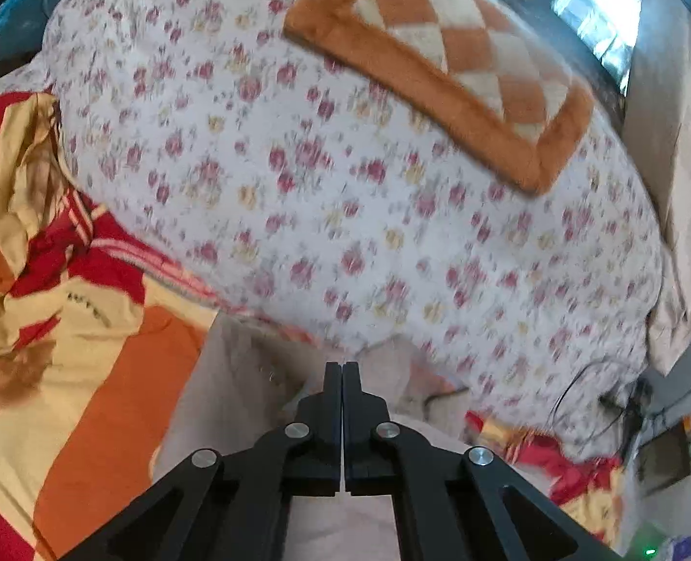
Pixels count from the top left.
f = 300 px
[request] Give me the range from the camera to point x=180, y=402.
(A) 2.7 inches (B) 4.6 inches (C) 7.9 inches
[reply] (C)
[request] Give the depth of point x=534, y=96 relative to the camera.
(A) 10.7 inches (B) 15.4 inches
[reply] (A)
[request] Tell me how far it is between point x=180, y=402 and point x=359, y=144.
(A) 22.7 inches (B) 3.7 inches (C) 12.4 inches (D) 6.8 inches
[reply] (C)
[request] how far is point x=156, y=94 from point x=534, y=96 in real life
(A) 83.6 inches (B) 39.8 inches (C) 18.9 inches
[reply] (C)
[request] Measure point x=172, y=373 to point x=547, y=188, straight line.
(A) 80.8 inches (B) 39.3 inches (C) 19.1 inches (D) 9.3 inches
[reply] (C)
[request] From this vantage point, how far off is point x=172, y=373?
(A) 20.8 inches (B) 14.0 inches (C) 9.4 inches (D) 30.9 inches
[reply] (C)
